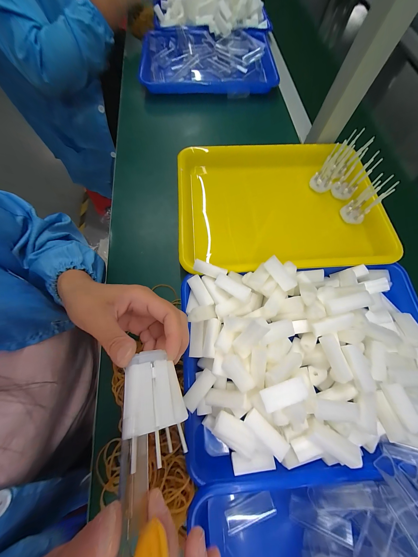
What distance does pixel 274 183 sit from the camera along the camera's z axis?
0.386 metres

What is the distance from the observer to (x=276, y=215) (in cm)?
42.6

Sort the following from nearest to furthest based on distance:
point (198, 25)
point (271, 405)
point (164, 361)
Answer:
point (164, 361) < point (271, 405) < point (198, 25)

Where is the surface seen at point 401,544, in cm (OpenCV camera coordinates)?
(19.1, 26.3, 18.9)

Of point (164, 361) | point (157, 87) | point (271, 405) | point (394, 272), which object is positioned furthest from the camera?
point (157, 87)

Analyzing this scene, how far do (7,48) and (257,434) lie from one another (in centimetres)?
92.8

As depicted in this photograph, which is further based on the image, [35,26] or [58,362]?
[35,26]

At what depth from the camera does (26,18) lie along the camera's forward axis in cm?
45.1

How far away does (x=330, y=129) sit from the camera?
1.153ft

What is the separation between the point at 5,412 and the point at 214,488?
0.714 ft

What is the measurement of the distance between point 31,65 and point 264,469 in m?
0.925

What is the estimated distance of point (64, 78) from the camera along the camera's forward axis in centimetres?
54.0

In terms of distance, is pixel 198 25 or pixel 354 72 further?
pixel 198 25

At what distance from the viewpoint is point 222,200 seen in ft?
1.391

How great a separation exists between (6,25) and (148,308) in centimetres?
78.9

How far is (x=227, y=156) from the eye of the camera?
0.360 metres

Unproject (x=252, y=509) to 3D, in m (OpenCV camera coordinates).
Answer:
(0.048, 0.250, 0.207)

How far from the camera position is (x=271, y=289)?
23.9 centimetres

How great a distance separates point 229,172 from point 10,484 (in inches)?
19.69

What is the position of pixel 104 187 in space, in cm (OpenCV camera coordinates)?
(-51.6, -44.9, 94.6)

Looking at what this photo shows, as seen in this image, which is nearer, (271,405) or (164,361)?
(164,361)

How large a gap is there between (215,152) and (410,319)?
39.9 centimetres

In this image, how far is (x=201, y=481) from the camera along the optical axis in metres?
0.199
